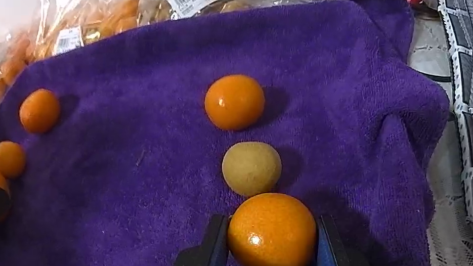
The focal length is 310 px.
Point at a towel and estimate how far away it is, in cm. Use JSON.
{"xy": [148, 156], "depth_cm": 17.6}
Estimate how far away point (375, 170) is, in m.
0.132
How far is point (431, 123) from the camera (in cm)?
12.1
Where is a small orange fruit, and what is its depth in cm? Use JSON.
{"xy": [271, 235], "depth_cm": 10.3}
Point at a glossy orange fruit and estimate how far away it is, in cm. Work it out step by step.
Position in the image: (235, 102)
Edges: (208, 116), (262, 88)
Apparent size = sqrt((262 - 208)^2 + (116 - 88)^2) = 61 px
Actual size: about 3.3 cm
Depth = focal length * actual size / apparent size = 310 * 3.3 / 61 = 16.8 cm
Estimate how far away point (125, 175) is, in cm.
17.0
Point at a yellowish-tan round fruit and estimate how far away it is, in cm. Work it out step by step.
Position in the image: (251, 168)
Edges: (223, 176), (280, 160)
Apparent size = sqrt((280 - 223)^2 + (176 - 160)^2) = 59 px
Actual size: about 2.8 cm
Depth = focal length * actual size / apparent size = 310 * 2.8 / 59 = 14.7 cm
